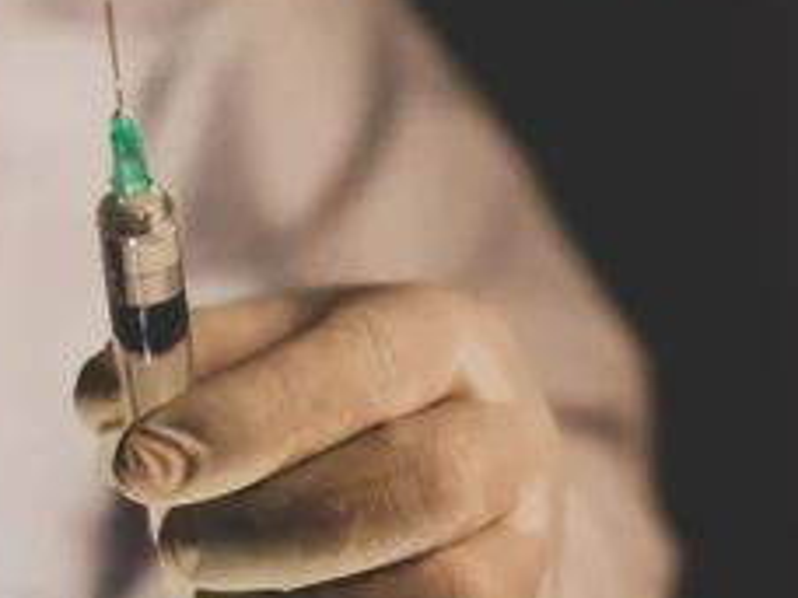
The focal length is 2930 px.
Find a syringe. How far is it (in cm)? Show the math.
Position in the image: (141, 267)
Endpoints: (110, 5), (159, 403)
Size in the image = √((159 - 110)² + (403 - 5)²) = 401 px
Real size ≈ 7.3 cm
Distance = focal length · real size / size in the image = 2930 · 7.3 / 401 = 53.3 cm
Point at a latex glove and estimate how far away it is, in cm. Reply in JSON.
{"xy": [362, 515], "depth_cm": 55.3}
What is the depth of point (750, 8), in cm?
76.8
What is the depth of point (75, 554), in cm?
73.2
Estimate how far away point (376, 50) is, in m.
0.747
